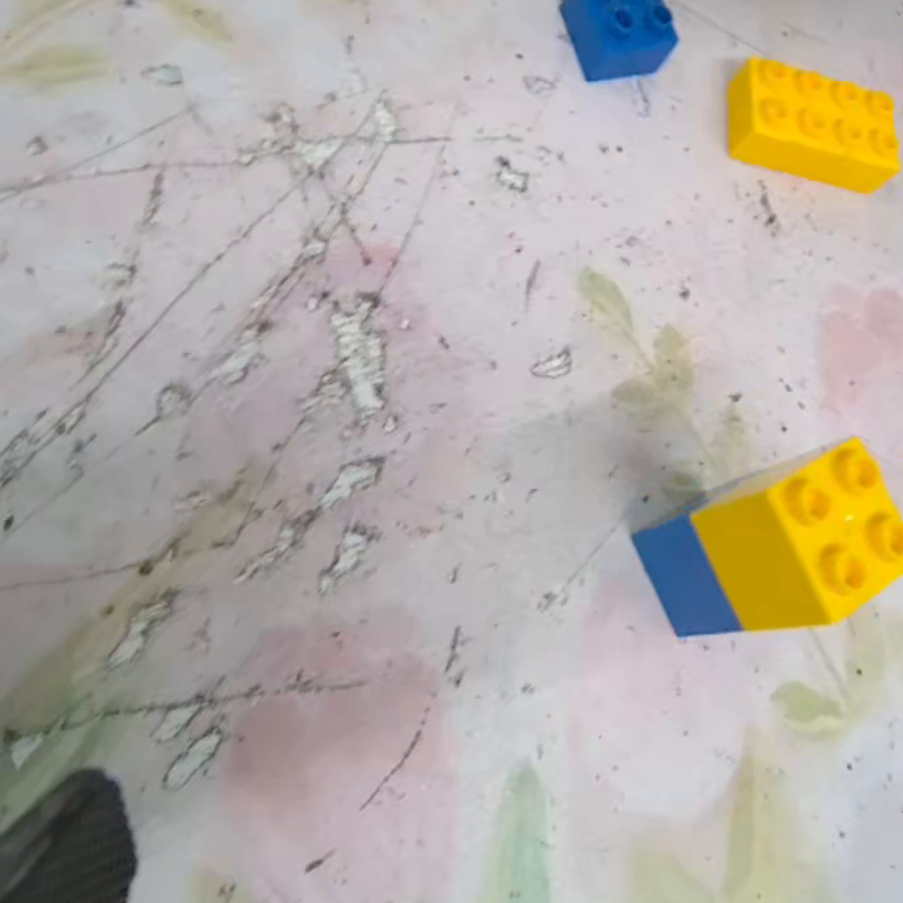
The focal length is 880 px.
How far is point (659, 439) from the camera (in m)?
0.29
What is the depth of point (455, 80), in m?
0.30
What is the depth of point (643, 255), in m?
0.31
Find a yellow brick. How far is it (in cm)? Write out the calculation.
Position in the image: (816, 127)
Endpoints: (729, 104), (898, 147)
Span in the image = sqrt((898 - 729)^2 + (147 - 104)^2) = 174 px
Real span: about 6.8 cm
Distance = focal length * real span / span in the image = 880 * 6.8 / 174 = 34.4 cm
